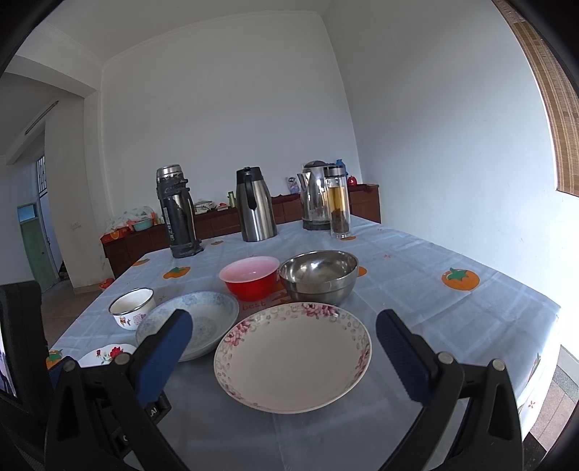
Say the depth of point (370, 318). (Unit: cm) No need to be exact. 28 centimeters
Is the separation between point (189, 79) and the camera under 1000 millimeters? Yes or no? No
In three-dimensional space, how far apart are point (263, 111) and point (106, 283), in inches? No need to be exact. 125 inches
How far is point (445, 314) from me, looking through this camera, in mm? 245 millimeters
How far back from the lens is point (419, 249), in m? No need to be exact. 0.47 meters
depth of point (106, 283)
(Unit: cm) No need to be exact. 237 centimeters
